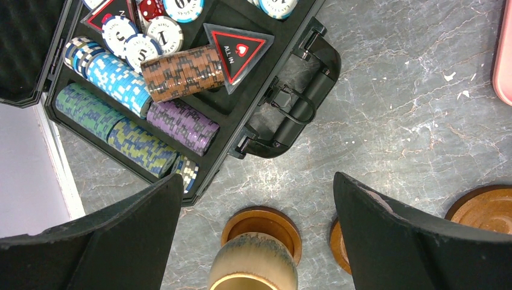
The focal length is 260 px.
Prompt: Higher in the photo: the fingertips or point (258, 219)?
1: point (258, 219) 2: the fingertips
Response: 2

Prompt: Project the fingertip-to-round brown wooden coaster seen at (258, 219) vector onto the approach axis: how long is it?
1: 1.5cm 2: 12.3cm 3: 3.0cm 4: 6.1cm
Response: 4

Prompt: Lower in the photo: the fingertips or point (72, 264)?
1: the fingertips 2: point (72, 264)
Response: 2

